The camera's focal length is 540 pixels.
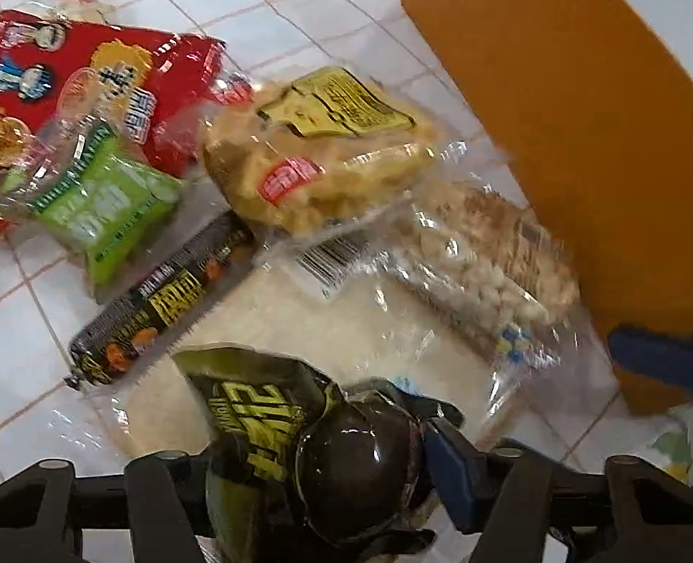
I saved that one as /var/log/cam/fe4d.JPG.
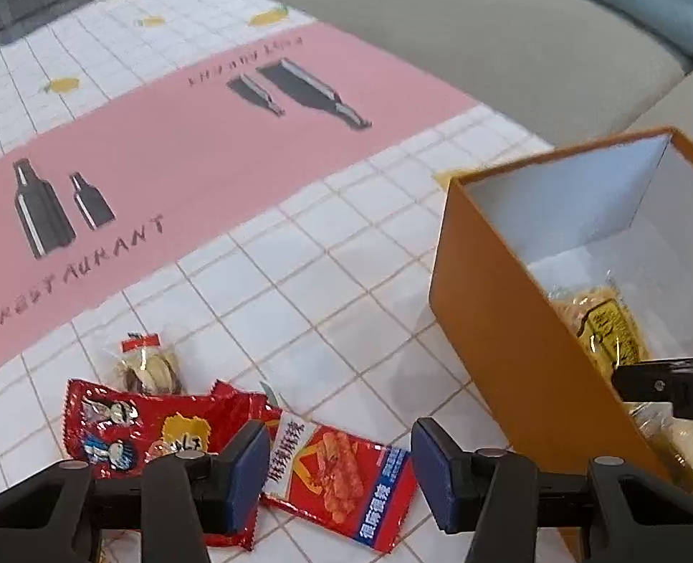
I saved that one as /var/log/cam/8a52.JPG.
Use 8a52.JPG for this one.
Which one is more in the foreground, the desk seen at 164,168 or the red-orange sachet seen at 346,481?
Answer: The red-orange sachet is nearer.
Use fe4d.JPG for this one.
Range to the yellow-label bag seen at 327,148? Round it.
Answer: It's 0.18 metres away.
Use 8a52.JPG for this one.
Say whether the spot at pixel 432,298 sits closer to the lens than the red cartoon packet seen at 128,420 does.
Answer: nope
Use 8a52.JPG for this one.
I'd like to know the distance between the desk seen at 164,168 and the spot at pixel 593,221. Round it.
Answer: Estimated: 0.39 metres.
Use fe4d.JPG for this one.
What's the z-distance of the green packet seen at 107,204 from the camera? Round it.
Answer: Approximately 0.18 metres.
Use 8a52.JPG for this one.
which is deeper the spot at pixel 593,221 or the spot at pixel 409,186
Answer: The spot at pixel 409,186, I'd say.
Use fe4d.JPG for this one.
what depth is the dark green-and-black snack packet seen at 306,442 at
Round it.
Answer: It's about 0.12 metres away.
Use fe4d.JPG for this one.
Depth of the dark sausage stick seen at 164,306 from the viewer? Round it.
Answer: Close to 0.18 metres.
